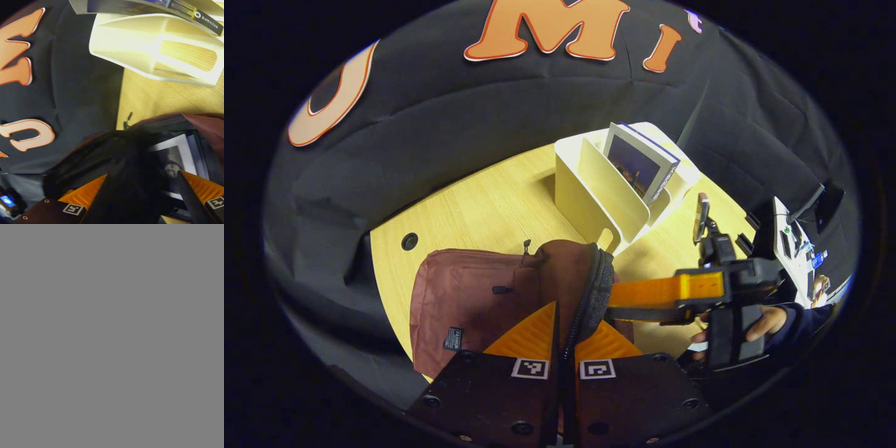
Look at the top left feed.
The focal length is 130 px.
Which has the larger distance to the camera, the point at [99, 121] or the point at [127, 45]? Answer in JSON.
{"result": "point at [99, 121]"}

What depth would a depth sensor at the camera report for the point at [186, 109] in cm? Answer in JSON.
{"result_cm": 22.9}

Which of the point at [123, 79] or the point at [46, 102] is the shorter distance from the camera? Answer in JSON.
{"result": "point at [46, 102]"}

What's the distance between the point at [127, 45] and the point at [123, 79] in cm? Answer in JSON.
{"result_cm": 28.0}

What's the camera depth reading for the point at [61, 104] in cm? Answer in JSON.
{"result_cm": 48.8}

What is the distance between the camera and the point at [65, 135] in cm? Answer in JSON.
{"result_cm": 62.6}

